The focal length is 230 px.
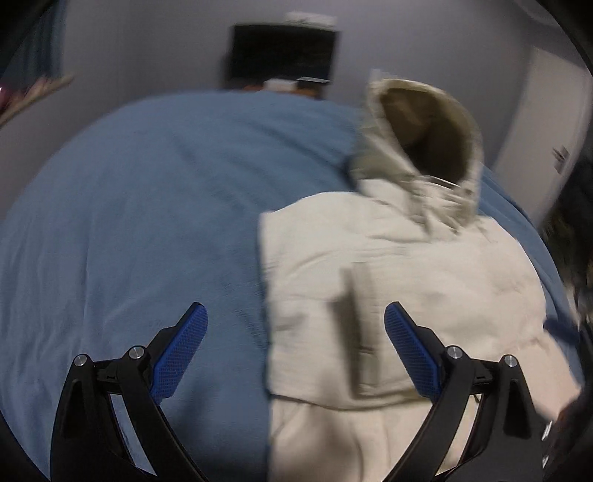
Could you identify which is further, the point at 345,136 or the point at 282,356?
the point at 345,136

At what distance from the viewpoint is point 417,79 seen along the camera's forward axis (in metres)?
1.256

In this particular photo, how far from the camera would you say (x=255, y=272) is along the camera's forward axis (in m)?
0.266

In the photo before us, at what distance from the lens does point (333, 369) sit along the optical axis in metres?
0.178

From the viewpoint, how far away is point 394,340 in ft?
0.325

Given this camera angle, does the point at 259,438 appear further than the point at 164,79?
No

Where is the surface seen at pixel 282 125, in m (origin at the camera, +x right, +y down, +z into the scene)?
(-0.038, -0.312, 0.548)

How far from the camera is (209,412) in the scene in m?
0.152

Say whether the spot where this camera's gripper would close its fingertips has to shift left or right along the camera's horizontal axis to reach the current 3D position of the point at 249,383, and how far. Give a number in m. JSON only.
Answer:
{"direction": "left", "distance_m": 0.043}

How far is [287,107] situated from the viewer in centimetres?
66.0

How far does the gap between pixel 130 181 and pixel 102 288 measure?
0.230 m

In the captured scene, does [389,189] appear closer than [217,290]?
No

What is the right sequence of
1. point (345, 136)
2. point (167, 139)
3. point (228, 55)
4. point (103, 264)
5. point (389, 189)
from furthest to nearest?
point (228, 55)
point (345, 136)
point (167, 139)
point (389, 189)
point (103, 264)

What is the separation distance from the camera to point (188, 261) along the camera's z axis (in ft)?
0.856

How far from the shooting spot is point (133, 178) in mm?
344

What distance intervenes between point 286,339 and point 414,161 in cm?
45.0

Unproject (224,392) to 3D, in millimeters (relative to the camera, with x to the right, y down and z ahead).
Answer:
(-66, 135, 169)

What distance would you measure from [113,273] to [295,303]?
237 millimetres

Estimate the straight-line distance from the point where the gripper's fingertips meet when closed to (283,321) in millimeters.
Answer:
74

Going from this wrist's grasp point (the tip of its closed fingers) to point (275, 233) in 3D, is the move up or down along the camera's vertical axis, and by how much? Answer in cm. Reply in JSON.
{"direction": "up", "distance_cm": 4.8}

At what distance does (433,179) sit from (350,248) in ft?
0.870

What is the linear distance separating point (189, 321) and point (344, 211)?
279mm

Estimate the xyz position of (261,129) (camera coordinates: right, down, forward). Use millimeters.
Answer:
(-88, -284, 520)

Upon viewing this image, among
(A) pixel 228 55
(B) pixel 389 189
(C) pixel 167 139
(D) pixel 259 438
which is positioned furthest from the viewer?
(A) pixel 228 55

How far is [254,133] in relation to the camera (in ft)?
1.650

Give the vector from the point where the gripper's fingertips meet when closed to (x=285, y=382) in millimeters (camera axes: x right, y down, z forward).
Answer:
(-9, 79, 32)

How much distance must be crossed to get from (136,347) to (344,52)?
1.812 m
